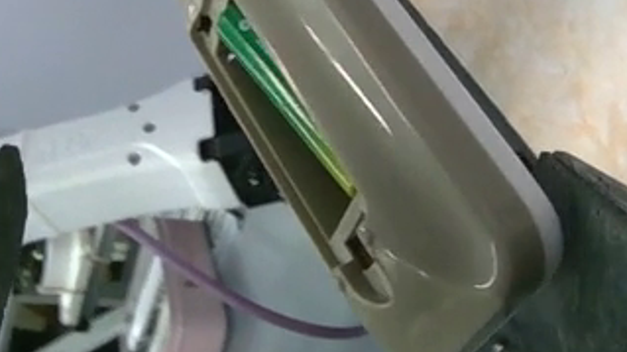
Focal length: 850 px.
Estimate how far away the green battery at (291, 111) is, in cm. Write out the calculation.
True size ≈ 4.2 cm
Opposite edges: (222, 12), (351, 195)
Apparent size = √((351 − 222)² + (195 − 12)²) = 224 px
Depth = focal length × true size / apparent size = 850 × 4.2 / 224 = 15.9 cm
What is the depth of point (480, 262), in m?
0.120
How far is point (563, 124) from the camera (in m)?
0.443
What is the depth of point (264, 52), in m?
0.153
